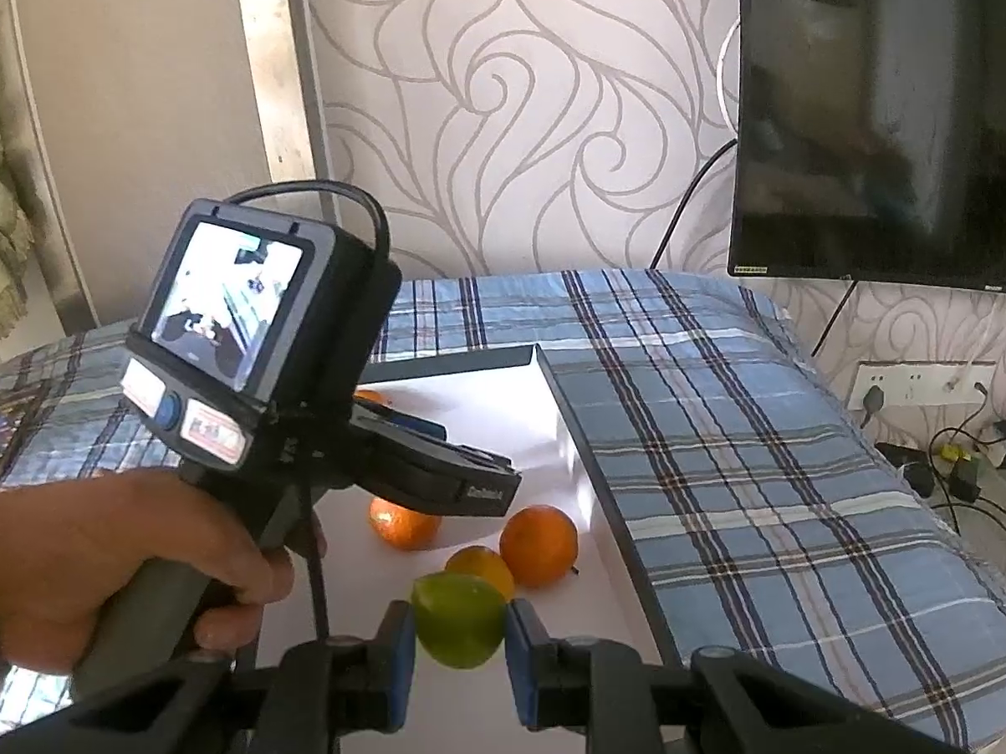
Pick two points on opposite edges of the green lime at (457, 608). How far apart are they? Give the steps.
Actual size ≈ 2.3 cm
Edges: (449, 667), (463, 573)
Size in the image = √((463 − 449)² + (667 − 573)²) = 95 px
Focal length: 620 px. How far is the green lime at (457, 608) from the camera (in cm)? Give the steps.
Distance = focal length × actual size / size in the image = 620 × 2.3 / 95 = 15.0 cm
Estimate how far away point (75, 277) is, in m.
0.672
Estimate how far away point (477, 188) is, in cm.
68.7
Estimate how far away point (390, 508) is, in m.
0.330
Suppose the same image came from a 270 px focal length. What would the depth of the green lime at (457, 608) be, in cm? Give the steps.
Distance = focal length × actual size / size in the image = 270 × 2.3 / 95 = 6.5 cm
